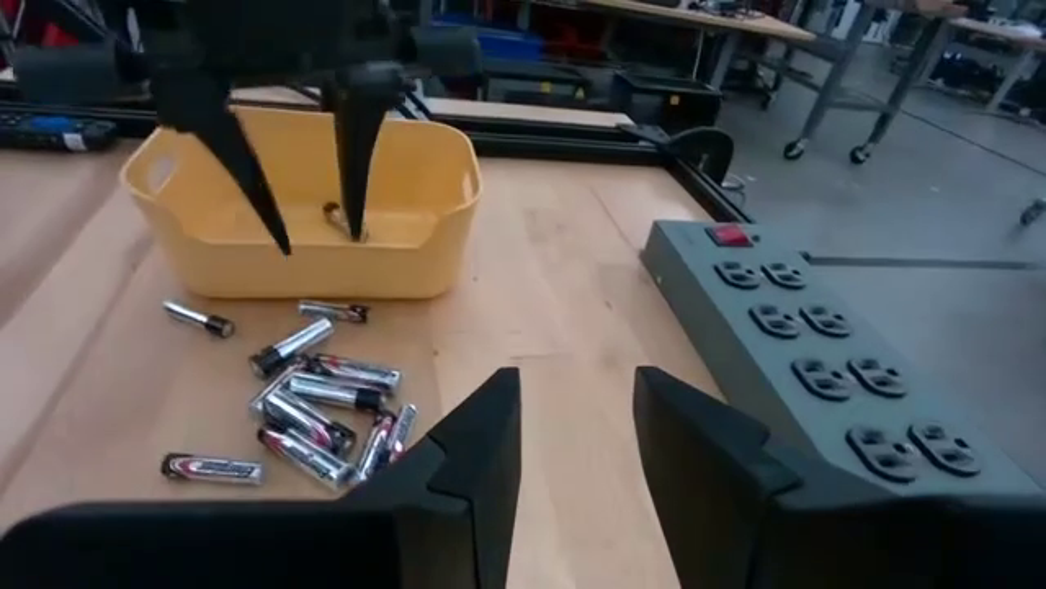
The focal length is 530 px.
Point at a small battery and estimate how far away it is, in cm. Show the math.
Pixel: (183, 467)
Opposite edges: (162, 465), (262, 472)
Size in pixels = sqrt((262 - 162)^2 + (472 - 465)^2) = 100 px
True size: about 4.2 cm
Distance = focal length * true size / size in pixels = 530 * 4.2 / 100 = 22.3 cm
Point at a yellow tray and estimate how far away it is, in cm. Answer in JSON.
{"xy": [231, 262], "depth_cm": 30.9}
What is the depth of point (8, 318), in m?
0.293
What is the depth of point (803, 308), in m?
0.349
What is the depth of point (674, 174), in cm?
60.9
